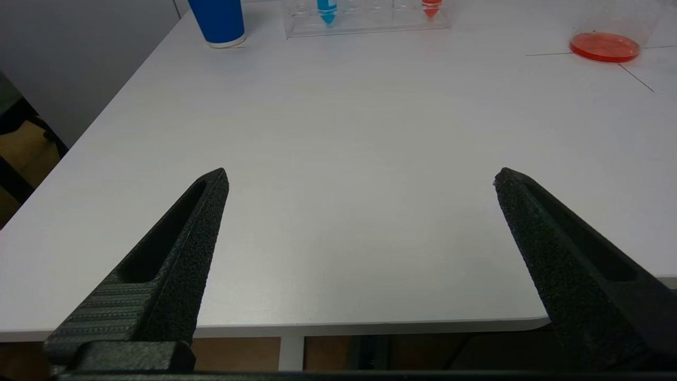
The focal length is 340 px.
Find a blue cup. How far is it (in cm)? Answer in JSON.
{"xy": [219, 35], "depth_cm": 48.4}
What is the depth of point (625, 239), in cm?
23.2
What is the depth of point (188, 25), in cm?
57.8
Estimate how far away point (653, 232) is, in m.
0.235
